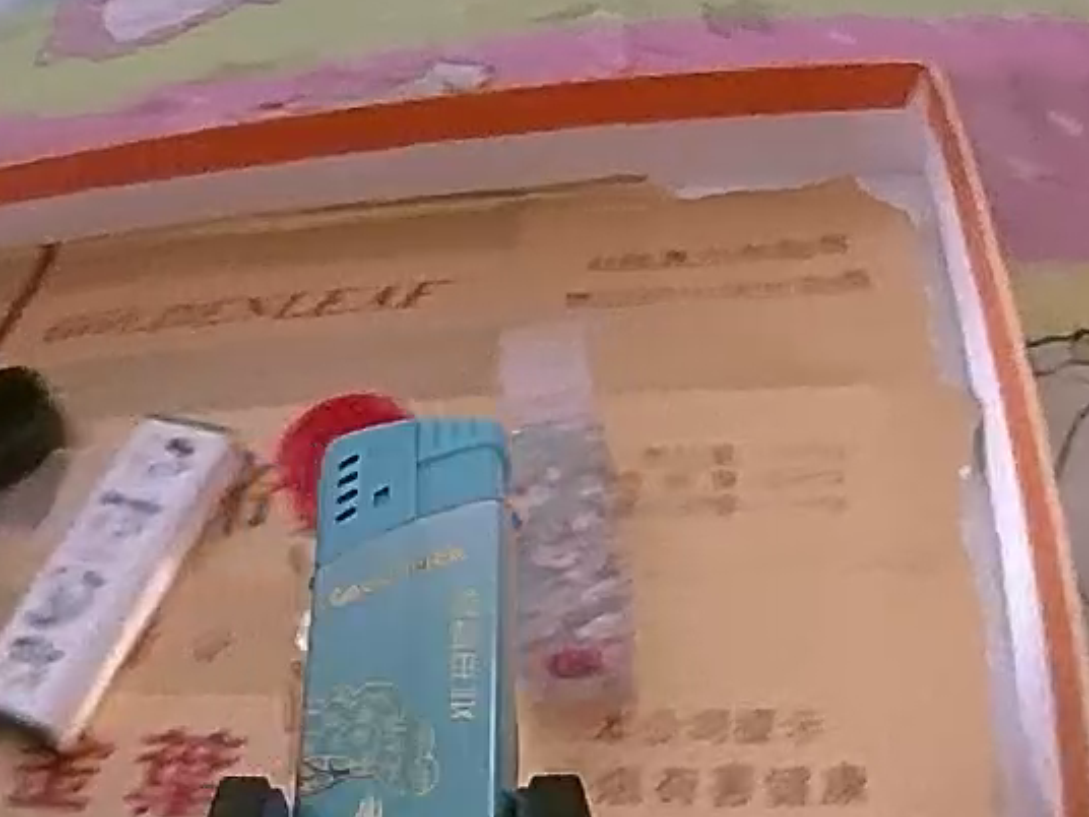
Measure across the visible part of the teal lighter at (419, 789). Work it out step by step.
Physical span ~ 2.0 cm
Endpoints: (299, 782), (503, 794)
Span in the image = sqrt((503 - 299)**2 + (794 - 782)**2) = 204 px
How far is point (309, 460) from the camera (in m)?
0.261
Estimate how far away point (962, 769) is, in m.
0.194
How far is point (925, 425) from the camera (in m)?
0.244
